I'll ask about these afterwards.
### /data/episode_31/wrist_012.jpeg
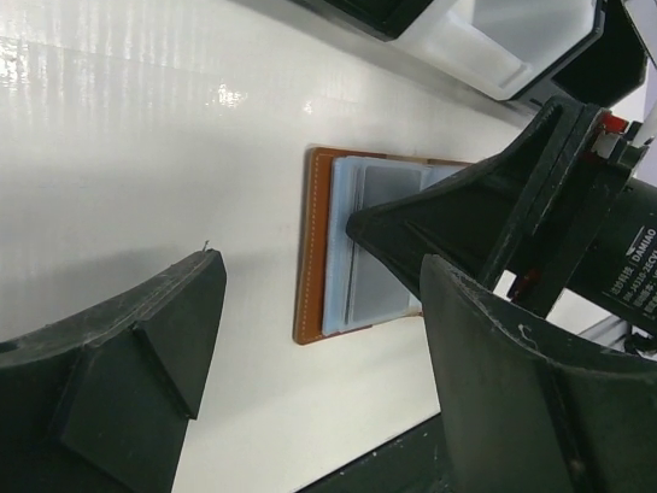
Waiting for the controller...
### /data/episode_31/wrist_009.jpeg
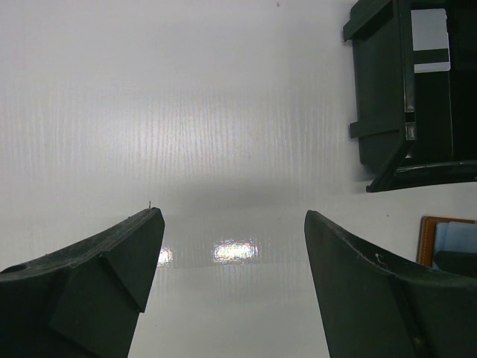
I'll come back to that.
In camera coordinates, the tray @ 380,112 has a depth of 0.228 m.
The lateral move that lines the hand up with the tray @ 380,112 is 0.112 m right.
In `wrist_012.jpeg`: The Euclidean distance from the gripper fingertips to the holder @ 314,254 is 0.097 m.
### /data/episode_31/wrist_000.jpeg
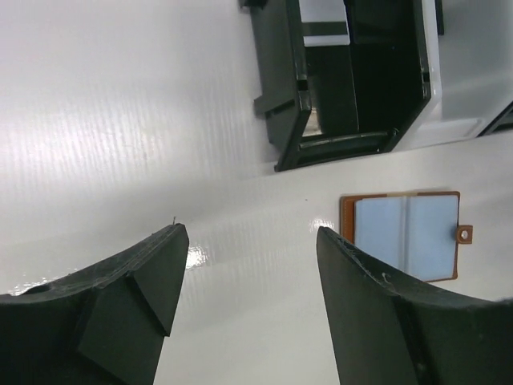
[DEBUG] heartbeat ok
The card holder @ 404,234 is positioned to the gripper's right.
